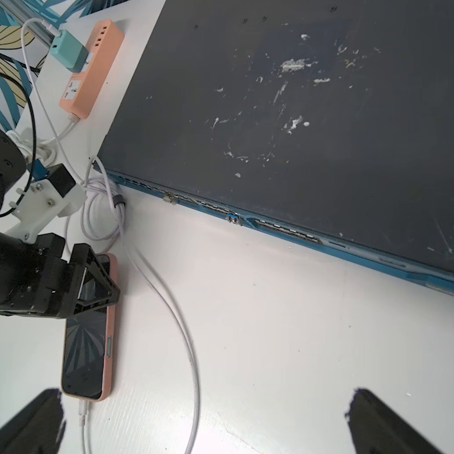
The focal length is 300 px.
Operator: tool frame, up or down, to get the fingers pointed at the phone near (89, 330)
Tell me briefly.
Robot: Move down.
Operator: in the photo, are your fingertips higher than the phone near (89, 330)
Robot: No.
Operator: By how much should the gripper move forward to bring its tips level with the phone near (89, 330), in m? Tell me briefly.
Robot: About 0.191 metres.
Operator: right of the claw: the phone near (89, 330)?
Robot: No
